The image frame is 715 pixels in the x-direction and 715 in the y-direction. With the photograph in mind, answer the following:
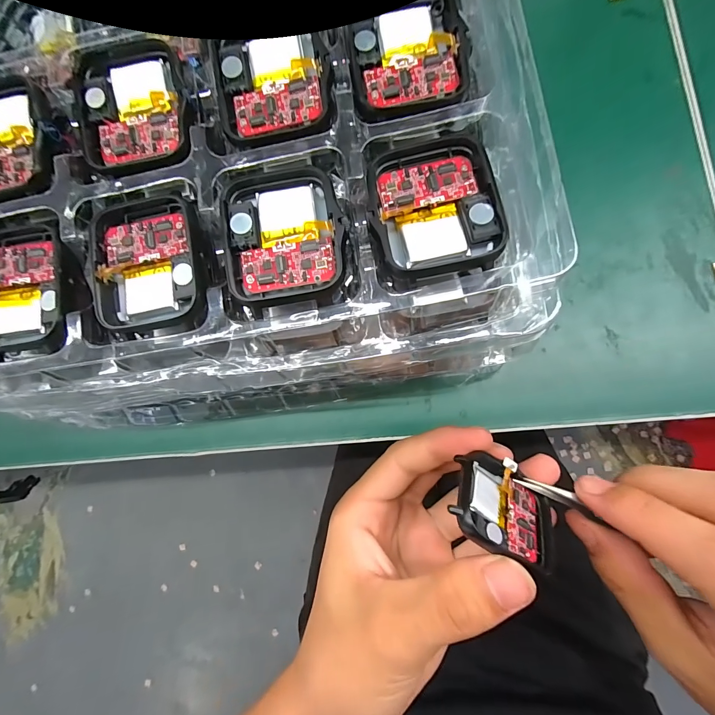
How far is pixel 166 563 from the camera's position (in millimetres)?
834

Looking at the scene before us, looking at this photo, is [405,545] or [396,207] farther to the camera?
[405,545]

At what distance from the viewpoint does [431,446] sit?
0.155 meters

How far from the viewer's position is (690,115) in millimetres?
209

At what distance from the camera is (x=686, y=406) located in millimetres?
187

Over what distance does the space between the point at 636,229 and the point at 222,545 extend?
984 mm

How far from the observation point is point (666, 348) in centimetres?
19.0

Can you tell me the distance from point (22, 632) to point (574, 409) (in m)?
1.265

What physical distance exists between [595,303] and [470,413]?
0.310 feet

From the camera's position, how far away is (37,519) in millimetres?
867

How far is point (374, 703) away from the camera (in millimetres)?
128

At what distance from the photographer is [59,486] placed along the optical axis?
2.889ft

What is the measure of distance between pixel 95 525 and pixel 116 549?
0.082 metres

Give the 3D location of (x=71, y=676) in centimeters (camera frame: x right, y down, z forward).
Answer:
(-69.2, 77.2, 80.6)

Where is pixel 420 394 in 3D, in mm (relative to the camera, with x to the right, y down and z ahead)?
(36, 21, 200)

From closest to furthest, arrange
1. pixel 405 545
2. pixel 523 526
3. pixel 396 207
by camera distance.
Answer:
pixel 396 207, pixel 523 526, pixel 405 545

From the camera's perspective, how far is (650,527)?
12.0 cm

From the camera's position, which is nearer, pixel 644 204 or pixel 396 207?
pixel 396 207

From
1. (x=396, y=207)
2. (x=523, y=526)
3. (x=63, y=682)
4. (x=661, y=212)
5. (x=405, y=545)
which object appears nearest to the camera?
(x=396, y=207)

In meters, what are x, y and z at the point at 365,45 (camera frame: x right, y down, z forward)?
(0.002, -0.103, 0.116)

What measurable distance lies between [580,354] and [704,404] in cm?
6.6

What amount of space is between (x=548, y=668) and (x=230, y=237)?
368 mm
